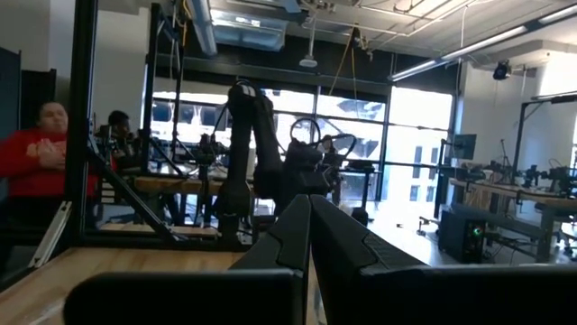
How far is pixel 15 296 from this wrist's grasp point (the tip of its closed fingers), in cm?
60.6

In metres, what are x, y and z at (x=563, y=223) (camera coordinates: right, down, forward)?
(2.549, 0.594, 2.681)

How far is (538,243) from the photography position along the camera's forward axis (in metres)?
2.57

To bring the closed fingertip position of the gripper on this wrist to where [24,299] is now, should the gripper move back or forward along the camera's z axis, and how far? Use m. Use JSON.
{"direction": "forward", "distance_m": 0.352}

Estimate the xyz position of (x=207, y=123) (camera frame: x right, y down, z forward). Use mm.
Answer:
(-1044, -473, 3876)

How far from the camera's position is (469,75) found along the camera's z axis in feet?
15.26

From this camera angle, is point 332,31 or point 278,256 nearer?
point 278,256

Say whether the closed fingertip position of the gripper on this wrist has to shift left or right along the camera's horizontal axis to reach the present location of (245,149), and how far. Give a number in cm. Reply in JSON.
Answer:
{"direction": "left", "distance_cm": 11.2}

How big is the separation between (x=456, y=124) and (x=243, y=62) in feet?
11.64

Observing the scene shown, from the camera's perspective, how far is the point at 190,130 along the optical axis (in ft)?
12.65

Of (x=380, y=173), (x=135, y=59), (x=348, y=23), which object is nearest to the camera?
(x=135, y=59)

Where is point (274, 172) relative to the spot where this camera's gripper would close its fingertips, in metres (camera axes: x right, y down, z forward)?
(-0.033, 0.007, 0.431)

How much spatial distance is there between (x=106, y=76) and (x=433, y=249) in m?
4.26

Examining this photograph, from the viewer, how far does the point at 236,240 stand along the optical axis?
74.4 centimetres

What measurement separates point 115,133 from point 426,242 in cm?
334.7

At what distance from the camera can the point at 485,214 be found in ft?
9.93

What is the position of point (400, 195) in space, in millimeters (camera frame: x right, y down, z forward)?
(1888, 601, 4857)

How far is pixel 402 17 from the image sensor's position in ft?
12.99

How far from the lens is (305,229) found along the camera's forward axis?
0.251 ft

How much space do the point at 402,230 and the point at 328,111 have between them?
81.91 inches

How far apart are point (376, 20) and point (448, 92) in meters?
1.86

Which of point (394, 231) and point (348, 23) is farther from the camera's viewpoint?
point (348, 23)

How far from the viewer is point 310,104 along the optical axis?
15.185ft

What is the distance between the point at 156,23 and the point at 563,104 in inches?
165.40

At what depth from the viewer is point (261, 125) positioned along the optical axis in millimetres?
618

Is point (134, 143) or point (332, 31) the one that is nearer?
point (134, 143)

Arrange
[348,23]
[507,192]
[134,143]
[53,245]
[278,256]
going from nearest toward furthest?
[278,256]
[53,245]
[134,143]
[507,192]
[348,23]
